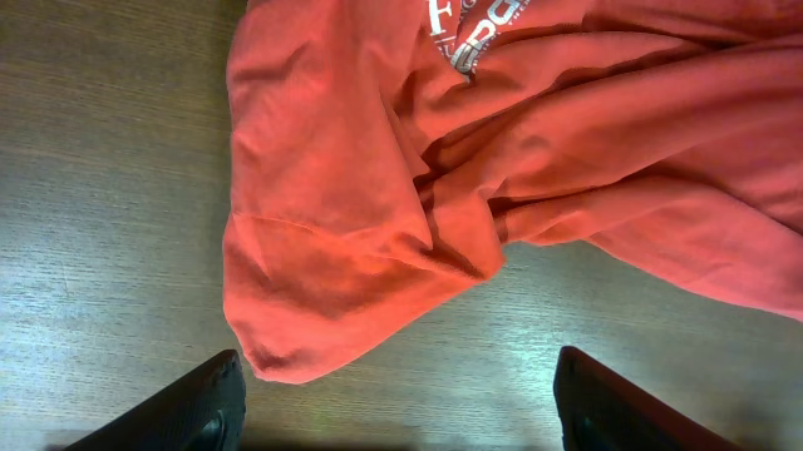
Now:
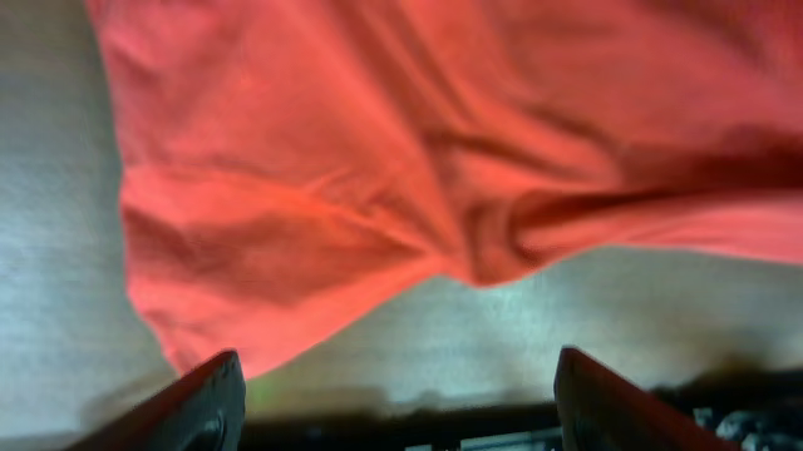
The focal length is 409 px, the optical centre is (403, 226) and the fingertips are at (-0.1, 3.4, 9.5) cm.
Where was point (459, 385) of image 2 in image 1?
[485, 434]
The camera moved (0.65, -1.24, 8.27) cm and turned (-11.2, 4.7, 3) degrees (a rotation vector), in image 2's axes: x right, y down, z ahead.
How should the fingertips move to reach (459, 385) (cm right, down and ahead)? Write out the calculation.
Match in image 1: (485, 434)
Lens distortion: small
Corrected for the turn = (485, 434) rotated by (11.2, -4.7, -3) degrees = (454, 336)
Disparity in y = 336 - 385 = -49 px
Pixels from centre = 336 - 226 = 110 px
Depth = (focal length * move down - pixels from centre * move ahead) / disparity = (409 * (-1.24) - 110 * 8.27) / (-49) = (-507.16 - 909.7) / (-49) = -1416.86 / (-49) = 28.9 cm
Right of the camera = (x - centre x) * depth / focal length = (459 - 403) * 28.9 / 409 = 4.0 cm
Down from the camera = (y - centre y) * depth / focal length = (385 - 226) * 28.9 / 409 = 11.2 cm
From the fingertips = (right, down, depth) - fingertips = (4.0, 11.2, 28.9) - (-0.1, 3.4, 9.5) = (4.1, 7.8, 19.4) cm
Between the fingers? no
